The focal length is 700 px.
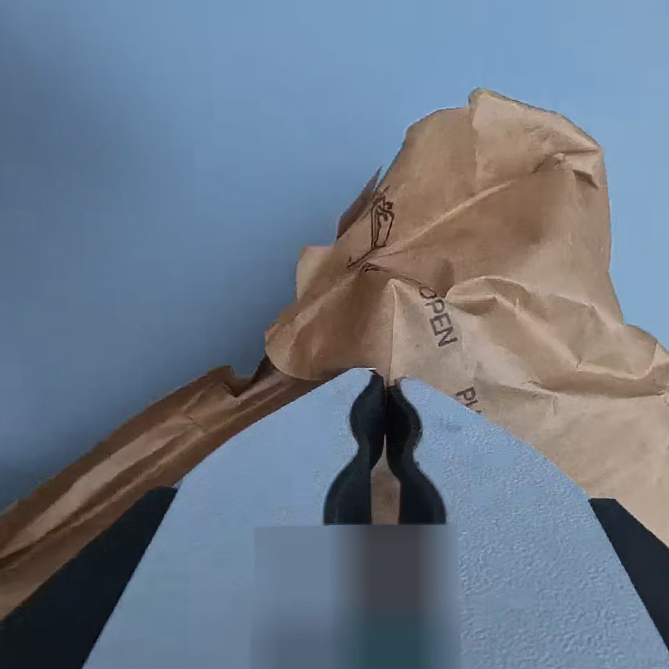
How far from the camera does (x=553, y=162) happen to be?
167mm

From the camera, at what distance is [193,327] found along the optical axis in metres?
0.256

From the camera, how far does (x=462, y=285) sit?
149 mm

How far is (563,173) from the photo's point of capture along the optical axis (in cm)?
16.4

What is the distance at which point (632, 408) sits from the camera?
5.77 inches

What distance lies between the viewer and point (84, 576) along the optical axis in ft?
0.264
